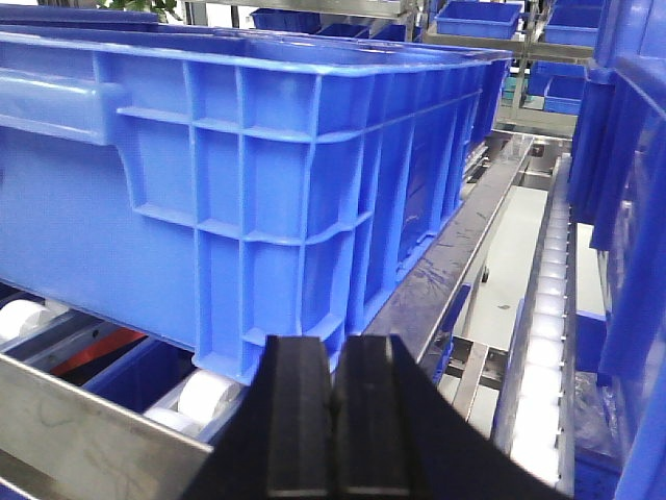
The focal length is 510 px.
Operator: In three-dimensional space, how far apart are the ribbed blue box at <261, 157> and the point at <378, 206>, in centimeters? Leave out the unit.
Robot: 10.0
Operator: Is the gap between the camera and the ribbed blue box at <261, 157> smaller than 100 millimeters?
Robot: No.
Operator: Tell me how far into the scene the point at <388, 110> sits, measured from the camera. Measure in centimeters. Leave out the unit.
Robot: 28.2
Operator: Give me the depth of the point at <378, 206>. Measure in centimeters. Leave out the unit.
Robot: 31.2
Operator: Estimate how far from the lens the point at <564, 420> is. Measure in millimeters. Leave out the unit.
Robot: 303
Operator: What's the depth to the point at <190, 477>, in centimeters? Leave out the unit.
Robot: 22.6
